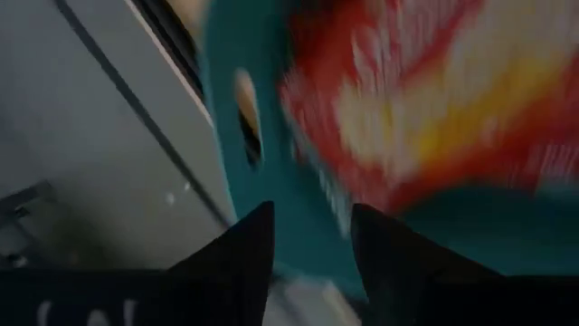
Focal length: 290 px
Ignoring left-right and up-down, how far ahead of the fingers along the gripper's axis is the bags seen at (425,100)? 0.066 m
Lateral offset direction of the bags seen at (425,100) relative to the TCP: left or right? right
